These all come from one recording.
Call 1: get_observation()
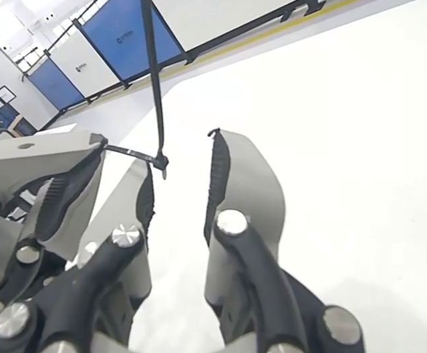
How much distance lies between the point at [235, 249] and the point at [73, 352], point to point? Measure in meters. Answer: 0.042 meters
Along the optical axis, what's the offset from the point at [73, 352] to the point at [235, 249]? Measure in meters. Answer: 0.020 meters
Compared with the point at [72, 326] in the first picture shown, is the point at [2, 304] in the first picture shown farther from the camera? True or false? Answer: True
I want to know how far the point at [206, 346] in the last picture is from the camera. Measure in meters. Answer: 0.213 meters
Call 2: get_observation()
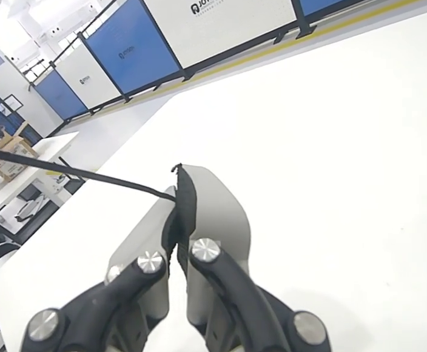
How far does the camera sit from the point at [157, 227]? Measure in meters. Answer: 0.101 meters
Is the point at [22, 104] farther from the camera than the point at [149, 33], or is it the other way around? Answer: The point at [22, 104]
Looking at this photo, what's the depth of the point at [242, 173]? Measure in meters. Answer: 0.314 meters
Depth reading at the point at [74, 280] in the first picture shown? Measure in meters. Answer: 0.072 meters
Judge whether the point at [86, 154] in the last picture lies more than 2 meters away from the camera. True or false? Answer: True
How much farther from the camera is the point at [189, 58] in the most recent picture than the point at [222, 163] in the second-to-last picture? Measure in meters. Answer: 2.806 meters
